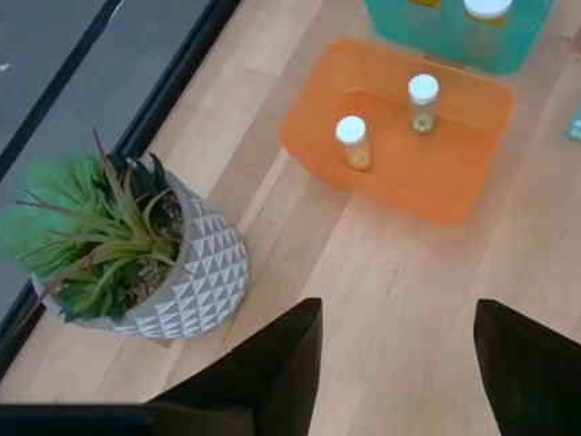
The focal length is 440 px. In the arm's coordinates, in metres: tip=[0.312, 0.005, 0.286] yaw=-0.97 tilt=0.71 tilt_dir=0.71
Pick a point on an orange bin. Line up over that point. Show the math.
Orange bin: at (402, 130)
Going straight down, the gripper lands at: (402, 389)
Error right in the picture ≈ 0.009 m
Error up in the picture ≈ 0.256 m
Picture right, in the arm's axes = (cos(yaw), sin(yaw)) = (cos(-0.97), sin(-0.97)) = (0.565, -0.825)
Picture up, in the arm's axes = (-sin(yaw), cos(yaw)) = (0.825, 0.565)
Move = error right × picture right + error up × picture up = 0.009 × (0.565, -0.825) + 0.256 × (0.825, 0.565) = (0.216, 0.137) m
Goal = tip + move = (0.312, 0.005) + (0.216, 0.137) = (0.528, 0.142) m
Length of the move = √(0.216² + 0.137²) = 0.256 m
Lined up already (within 0.02 m)? 0.256 ≥ 0.02, so no
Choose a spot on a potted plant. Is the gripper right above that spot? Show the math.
Potted plant: at (124, 252)
Going straight down, the gripper lands at: (402, 389)
Error right in the picture ≈ -0.180 m
Error up in the picture ≈ 0.079 m
Picture right, in the arm's axes = (cos(yaw), sin(yaw)) = (cos(-0.97), sin(-0.97)) = (0.565, -0.825)
Picture up, in the arm's axes = (-sin(yaw), cos(yaw)) = (0.825, 0.565)
Move = error right × picture right + error up × picture up = -0.180 × (0.565, -0.825) + 0.079 × (0.825, 0.565) = (-0.037, 0.193) m
Goal = tip + move = (0.312, 0.005) + (-0.037, 0.193) = (0.275, 0.198) m
Length of the move = √((-0.037)² + 0.193²) = 0.197 m
Lined up (within 0.02 m)? 0.197 ≥ 0.02, so no
